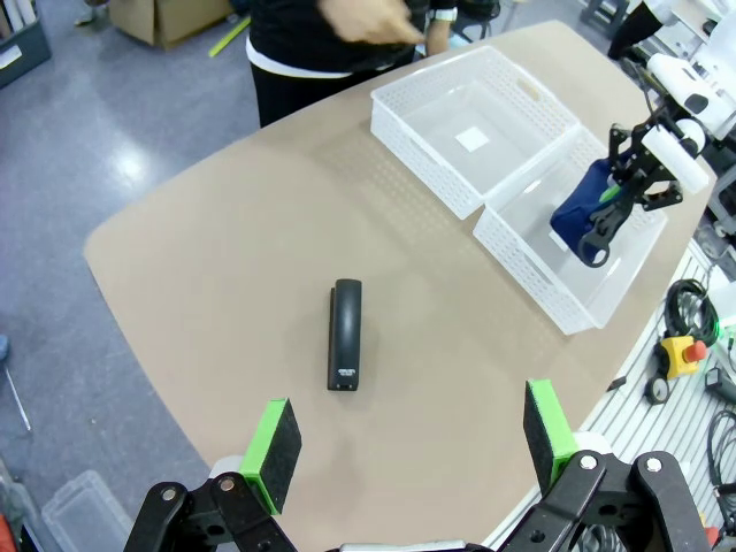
What's the biggest dimension of the small black stapler @ 345,336?
=> About 4.6 inches
Guess how far the small black stapler @ 345,336 is from the lens.
=> About 16.6 inches
narrower than 3 inches, the small black stapler @ 345,336? Write 1 for yes and 0 for no.
=> 1
Please report the distance between the lens and the tan table @ 207,266.
=> About 18.7 inches
